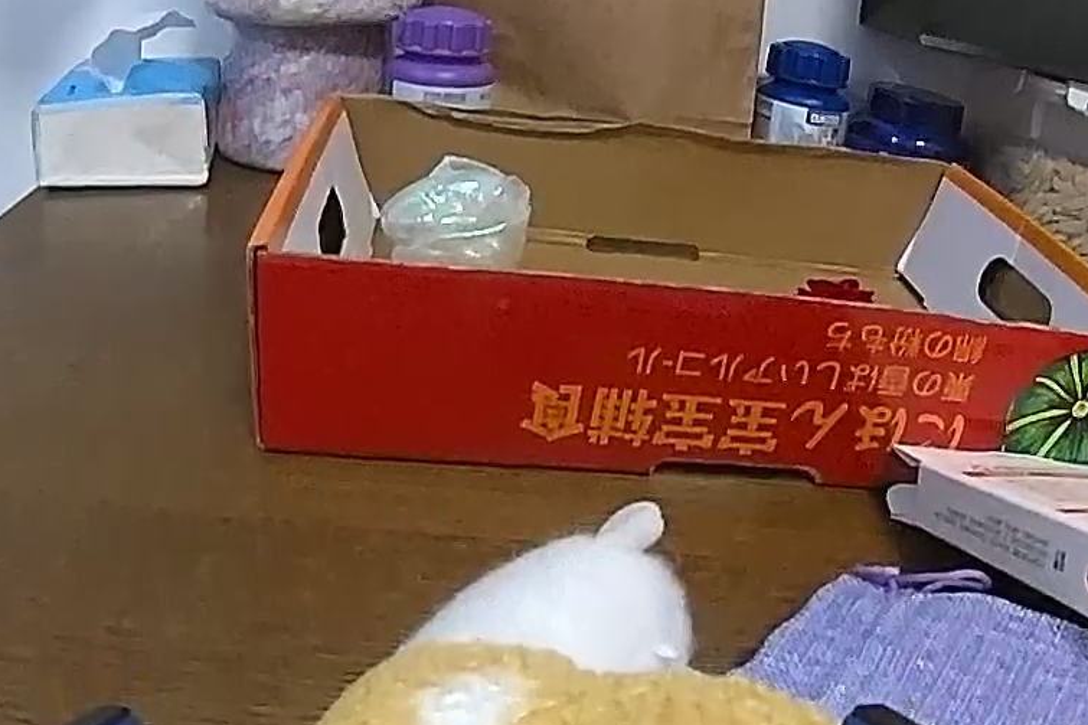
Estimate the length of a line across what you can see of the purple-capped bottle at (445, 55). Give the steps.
True span ≈ 5.7 cm
Opposite edges: (390, 49), (491, 61)
Span in the image = √((491 - 390)² + (61 - 49)²) = 102 px
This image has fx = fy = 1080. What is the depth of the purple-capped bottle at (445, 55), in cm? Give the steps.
Distance = focal length · true span / span in the image = 1080 · 5.7 / 102 = 60.4 cm
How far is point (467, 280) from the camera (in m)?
0.313
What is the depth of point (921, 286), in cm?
52.8
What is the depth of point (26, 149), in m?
0.725
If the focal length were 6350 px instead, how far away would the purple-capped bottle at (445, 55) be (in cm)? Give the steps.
Distance = focal length · true span / span in the image = 6350 · 5.7 / 102 = 354.9 cm
